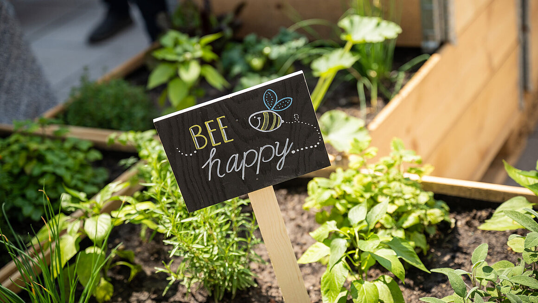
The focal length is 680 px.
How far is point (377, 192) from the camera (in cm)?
144.7
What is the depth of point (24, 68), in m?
2.14
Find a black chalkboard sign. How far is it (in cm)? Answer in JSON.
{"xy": [244, 141], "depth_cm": 124.3}
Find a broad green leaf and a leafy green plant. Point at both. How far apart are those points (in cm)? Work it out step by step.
Broad green leaf: at (367, 29), depth ~ 177.8 cm
Leafy green plant: at (110, 105), depth ~ 197.4 cm
Difference in the image plane ~ 74.6 cm
Depth difference = 197.4 - 177.8 = 19.6 cm
Total distance = sqrt(difference in the image plane**2 + depth difference**2) = sqrt(74.6**2 + 19.6**2) = 77.1 cm
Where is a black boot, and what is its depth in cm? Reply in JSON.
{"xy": [110, 26], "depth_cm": 293.7}
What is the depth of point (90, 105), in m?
1.98
